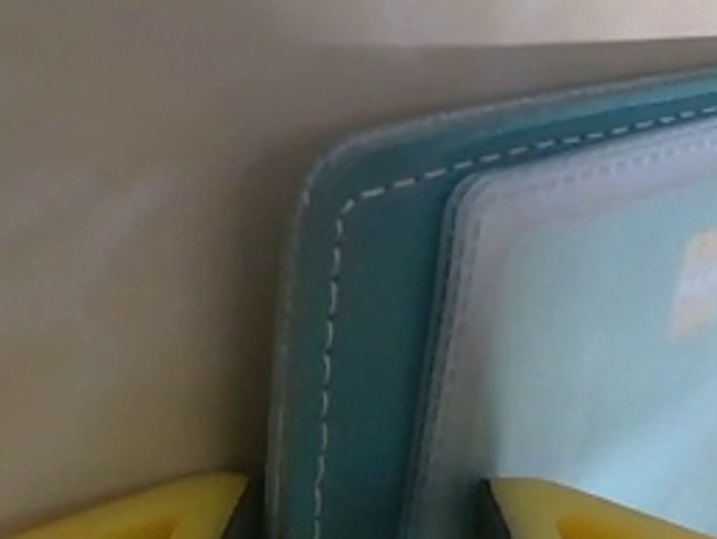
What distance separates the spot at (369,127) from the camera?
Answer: 3.3 in
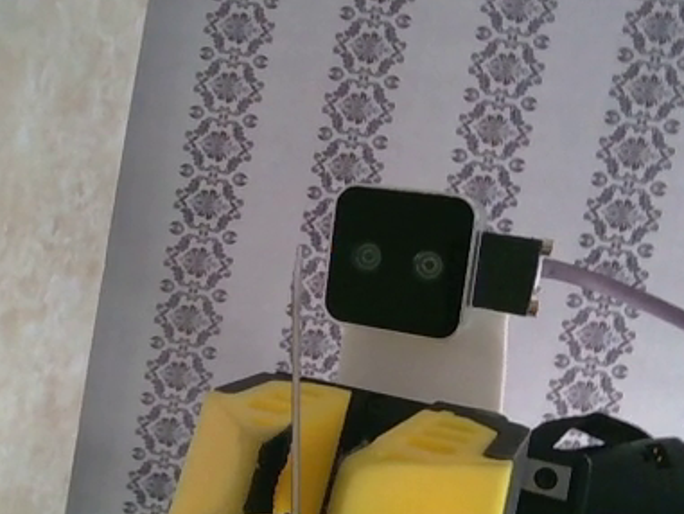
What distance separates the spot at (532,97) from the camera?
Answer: 27.8 in
